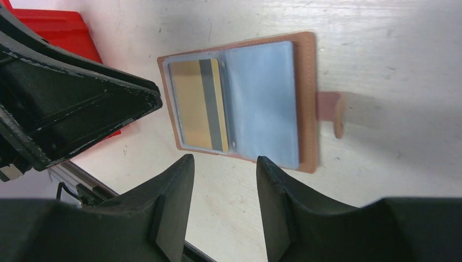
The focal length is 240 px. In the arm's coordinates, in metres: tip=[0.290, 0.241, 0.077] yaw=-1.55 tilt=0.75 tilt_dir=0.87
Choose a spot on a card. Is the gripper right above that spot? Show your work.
Card: at (194, 73)
Where the gripper would land: (268, 128)
Error right in the image ≈ -0.075 m
Error up in the image ≈ 0.038 m
Image right, in the arm's axes = (cos(yaw), sin(yaw)) = (cos(-1.55), sin(-1.55)) = (0.021, -1.000)
Image up, in the arm's axes = (-sin(yaw), cos(yaw)) = (1.000, 0.021)
Move = error right × image right + error up × image up = -0.075 × (0.021, -1.000) + 0.038 × (1.000, 0.021) = (0.036, 0.076) m
Target = tip + move = (0.290, 0.241) + (0.036, 0.076) = (0.326, 0.317) m
Length of the move = √(0.036² + 0.076²) = 0.084 m
Lined up (within 0.02 m)? 0.084 ≥ 0.02, so no
